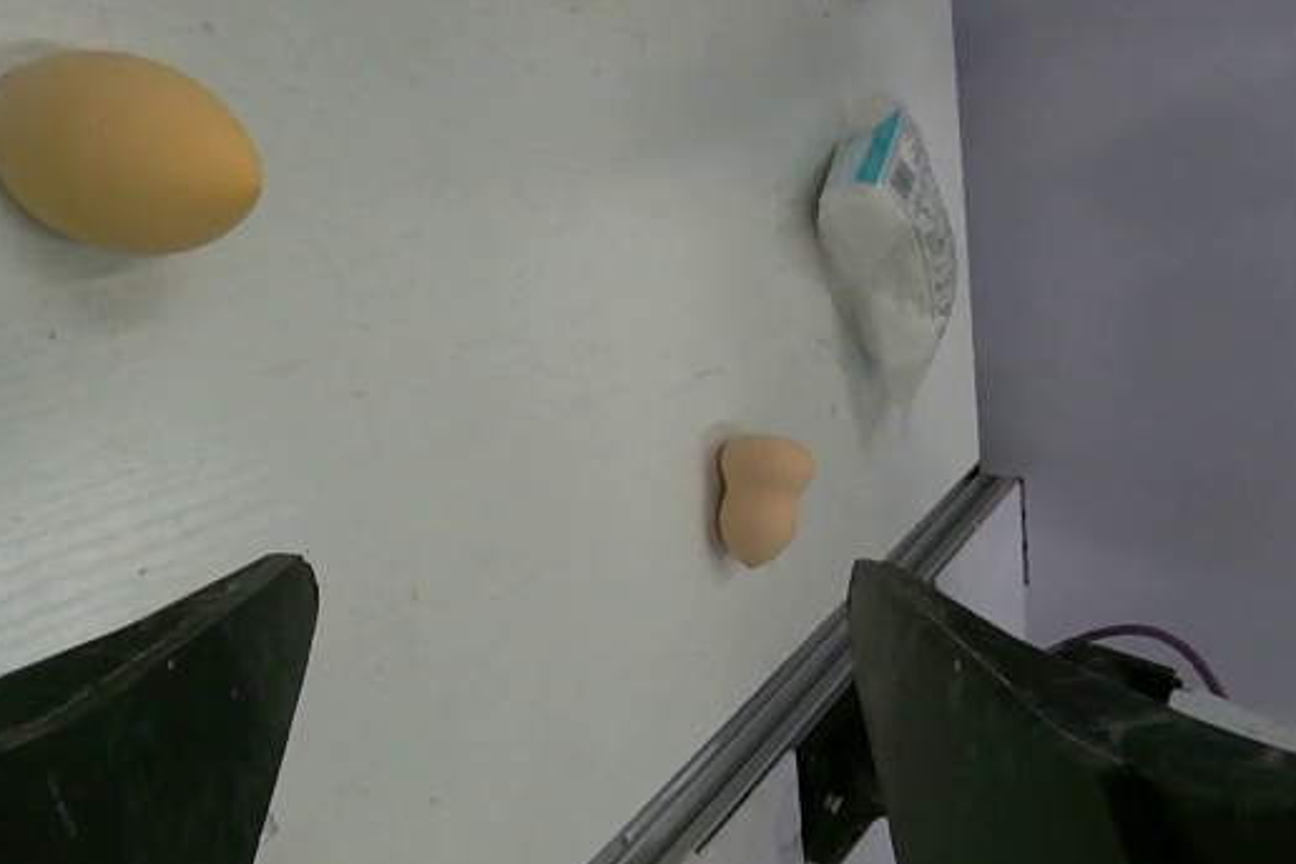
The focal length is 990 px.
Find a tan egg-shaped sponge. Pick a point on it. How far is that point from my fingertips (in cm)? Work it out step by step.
Where the fingertips would meet: pixel (576, 580), depth ~ 14.9 cm
Tan egg-shaped sponge: pixel (114, 146), depth ~ 18.5 cm
Ahead = object depth - fingertip depth = 18.5 - 14.9 = 3.6 cm
Right of the fingertips ~ -8.9 cm
Down from the fingertips ~ -7.8 cm
Straight-line distance = sqrt(ahead**2 + right**2 + down**2) = sqrt(3.6**2 + (-8.9)**2 + (-7.8)**2) = 12.4 cm
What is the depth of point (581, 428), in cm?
35.0
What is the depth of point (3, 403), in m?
0.200
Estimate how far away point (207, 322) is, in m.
0.235
